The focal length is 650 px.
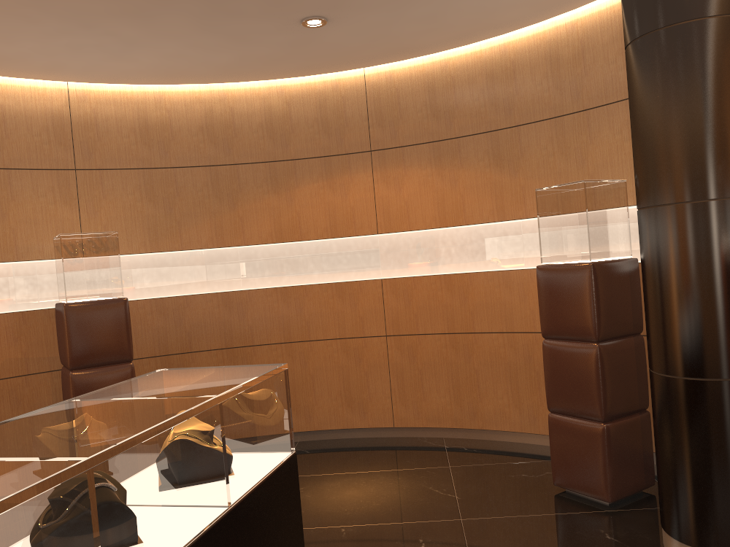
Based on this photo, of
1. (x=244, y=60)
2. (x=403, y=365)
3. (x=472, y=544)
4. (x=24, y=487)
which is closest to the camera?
(x=24, y=487)

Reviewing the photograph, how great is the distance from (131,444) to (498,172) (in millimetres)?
4229

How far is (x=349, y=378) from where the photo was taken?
591cm

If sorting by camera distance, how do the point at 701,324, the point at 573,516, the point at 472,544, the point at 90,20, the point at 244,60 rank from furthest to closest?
the point at 244,60
the point at 90,20
the point at 573,516
the point at 472,544
the point at 701,324

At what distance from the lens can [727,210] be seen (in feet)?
9.77

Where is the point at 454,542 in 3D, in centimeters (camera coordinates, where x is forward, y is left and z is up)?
(364, -50, -152)

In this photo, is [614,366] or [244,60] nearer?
[614,366]

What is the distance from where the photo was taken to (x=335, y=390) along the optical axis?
19.5 feet

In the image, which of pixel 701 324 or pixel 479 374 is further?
pixel 479 374

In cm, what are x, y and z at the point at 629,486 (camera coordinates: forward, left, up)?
(399, -163, -131)

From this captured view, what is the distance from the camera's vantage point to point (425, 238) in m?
5.66

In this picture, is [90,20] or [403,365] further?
[403,365]

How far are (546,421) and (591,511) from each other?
4.31ft

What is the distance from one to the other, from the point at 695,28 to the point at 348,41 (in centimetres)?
266

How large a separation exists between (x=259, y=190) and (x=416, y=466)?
2779 millimetres

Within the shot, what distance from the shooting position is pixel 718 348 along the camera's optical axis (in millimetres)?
3010

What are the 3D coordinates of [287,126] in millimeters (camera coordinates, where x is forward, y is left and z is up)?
(5899, 702, 1341)

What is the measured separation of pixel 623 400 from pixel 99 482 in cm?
332

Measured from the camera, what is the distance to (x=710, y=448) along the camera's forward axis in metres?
3.05

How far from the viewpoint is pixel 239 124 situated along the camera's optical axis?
19.3ft

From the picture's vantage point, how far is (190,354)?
582 cm

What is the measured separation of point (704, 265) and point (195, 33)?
357cm

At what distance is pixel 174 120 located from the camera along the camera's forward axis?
5.79m
